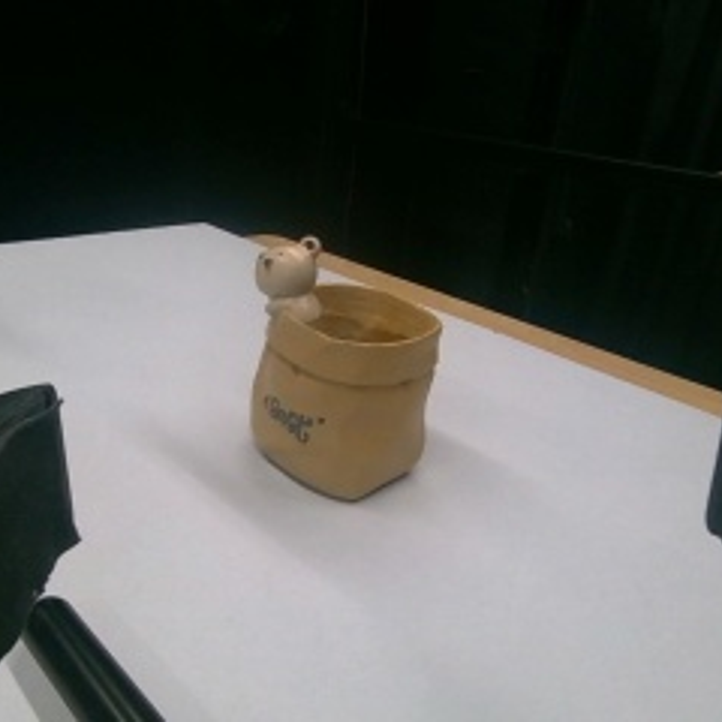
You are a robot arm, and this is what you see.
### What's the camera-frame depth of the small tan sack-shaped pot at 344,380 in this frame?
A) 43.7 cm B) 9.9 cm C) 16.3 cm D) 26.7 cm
D)

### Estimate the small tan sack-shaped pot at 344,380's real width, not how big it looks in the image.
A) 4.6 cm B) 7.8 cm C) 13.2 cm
B)

